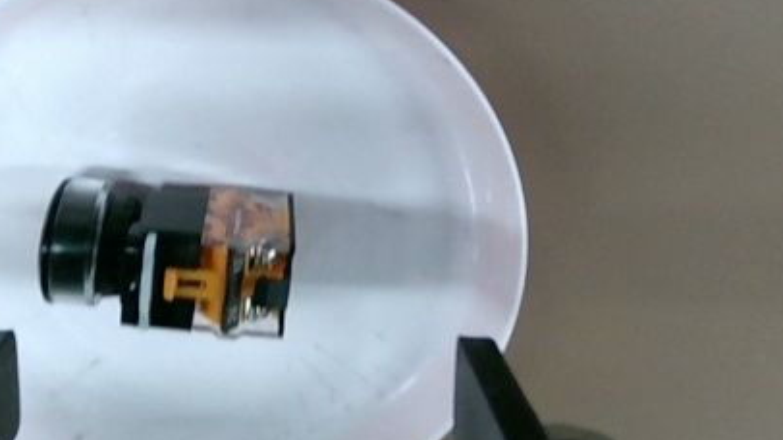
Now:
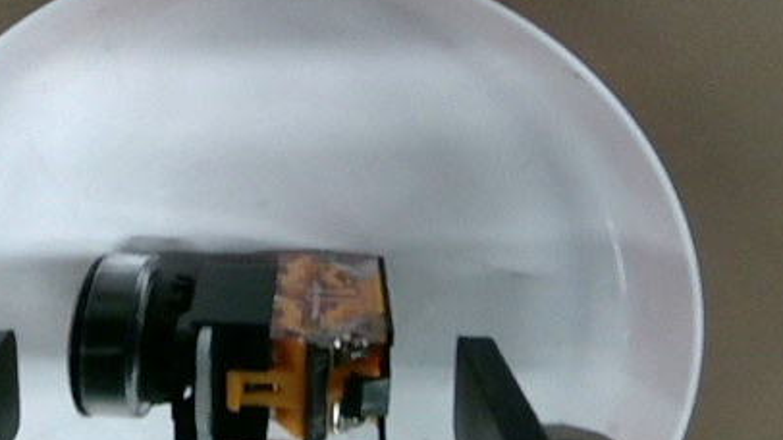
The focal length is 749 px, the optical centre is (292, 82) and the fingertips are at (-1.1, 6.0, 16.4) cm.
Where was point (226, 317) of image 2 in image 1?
[167, 227]
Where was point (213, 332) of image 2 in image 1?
[157, 238]
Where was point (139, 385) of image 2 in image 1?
[95, 279]
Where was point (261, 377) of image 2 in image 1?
[191, 275]
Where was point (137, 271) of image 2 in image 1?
[97, 192]
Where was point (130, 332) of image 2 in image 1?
[90, 239]
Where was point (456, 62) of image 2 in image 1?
[360, 46]
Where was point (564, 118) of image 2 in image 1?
[439, 96]
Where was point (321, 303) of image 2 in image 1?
[241, 223]
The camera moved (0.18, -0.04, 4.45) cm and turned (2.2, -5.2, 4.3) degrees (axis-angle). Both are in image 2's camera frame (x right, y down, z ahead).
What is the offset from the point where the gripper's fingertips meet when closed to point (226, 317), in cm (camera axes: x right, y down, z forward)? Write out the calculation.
Same point in image 1: (167, 227)
Lens distortion: small
With the camera's turn undone = (167, 227) rotated by (-2.2, 5.2, -4.3) degrees = (247, 262)
Parallax in y = 262 - 317 = -55 px
Pixels from centre = 262 - 82 = 180 px
Depth = (focal length * move down - pixels from centre * move ahead) / parallax = (749 * (-0.04) - 180 * 4.45) / (-55) = (-29.96 - 801) / (-55) = -830.96 / (-55) = 15.1 cm
Right of the camera = (x - centre x) * depth / focal length = (226 - 292) * 15.1 / 749 = -1.3 cm
Down from the camera = (y - centre y) * depth / focal length = (317 - 82) * 15.1 / 749 = 4.7 cm
Offset = (right, down, depth) - fingertips = (-1.3, 4.7, 15.1) - (-1.1, 6.0, 16.4) = (-0.2, -1.3, -1.3) cm
Is that point where the fingertips would close? maybe
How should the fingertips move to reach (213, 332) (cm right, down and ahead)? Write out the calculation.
Same point in image 1: (157, 238)
Lens distortion: small
With the camera's turn undone = (157, 238) rotated by (-2.2, 5.2, -4.3) degrees = (238, 273)
Parallax in y = 273 - 332 = -59 px
Pixels from centre = 273 - 82 = 191 px
Depth = (focal length * move down - pixels from centre * move ahead) / parallax = (749 * (-0.04) - 191 * 4.45) / (-59) = (-29.96 - 849.95) / (-59) = -879.91 / (-59) = 14.9 cm
Right of the camera = (x - centre x) * depth / focal length = (213 - 292) * 14.9 / 749 = -1.6 cm
Down from the camera = (y - centre y) * depth / focal length = (332 - 82) * 14.9 / 749 = 5.0 cm
Offset = (right, down, depth) - fingertips = (-1.6, 5.0, 14.9) - (-1.1, 6.0, 16.4) = (-0.5, -1.0, -1.5) cm
Is that point where the fingertips would close? maybe
